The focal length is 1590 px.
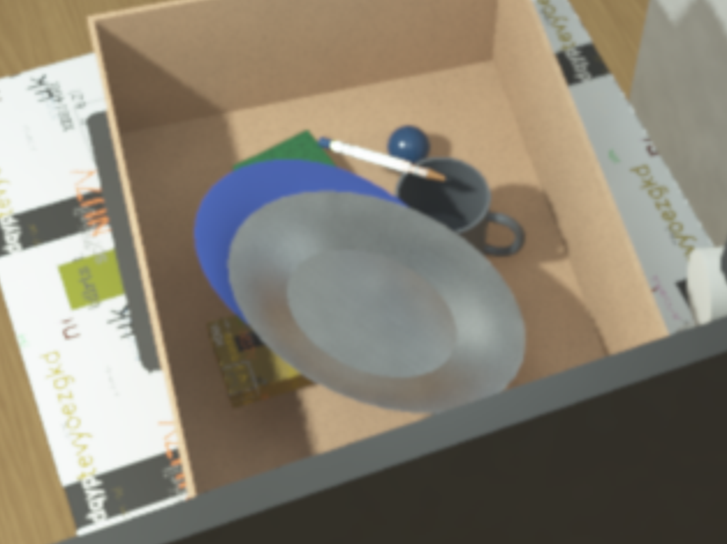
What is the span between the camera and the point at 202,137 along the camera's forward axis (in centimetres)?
160.0

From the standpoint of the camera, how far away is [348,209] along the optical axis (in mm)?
1395

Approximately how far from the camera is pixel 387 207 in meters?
1.410

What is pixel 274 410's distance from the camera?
4.687 feet

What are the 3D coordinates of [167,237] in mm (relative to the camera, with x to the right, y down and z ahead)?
(-188, -33, 1534)

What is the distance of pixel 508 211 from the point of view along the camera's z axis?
5.076ft

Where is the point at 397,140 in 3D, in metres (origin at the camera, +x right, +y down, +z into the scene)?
(0.033, -0.128, 1.548)

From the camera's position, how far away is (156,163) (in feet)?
5.194

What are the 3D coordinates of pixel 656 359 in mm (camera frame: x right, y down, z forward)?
(158, 47, 854)

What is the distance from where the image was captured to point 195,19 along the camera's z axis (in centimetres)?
149.6

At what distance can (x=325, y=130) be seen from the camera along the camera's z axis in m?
1.604

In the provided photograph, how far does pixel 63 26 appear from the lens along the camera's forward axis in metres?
2.889
